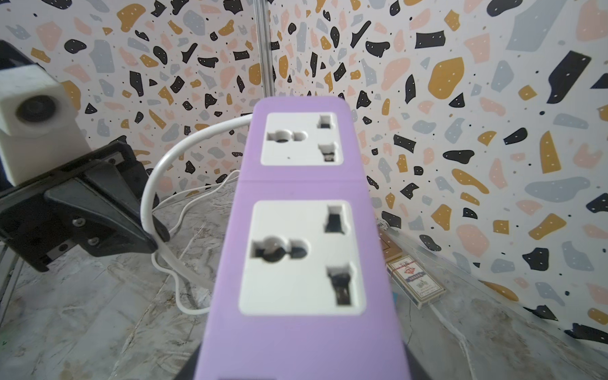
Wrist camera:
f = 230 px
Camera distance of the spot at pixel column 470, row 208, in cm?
44.0 centimetres
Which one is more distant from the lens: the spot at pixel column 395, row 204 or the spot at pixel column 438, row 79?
the spot at pixel column 395, row 204
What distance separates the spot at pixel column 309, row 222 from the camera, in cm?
7.1 centimetres
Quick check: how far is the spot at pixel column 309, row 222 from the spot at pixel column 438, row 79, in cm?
46.6 centimetres
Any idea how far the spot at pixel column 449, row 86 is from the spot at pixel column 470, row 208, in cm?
21.7 centimetres
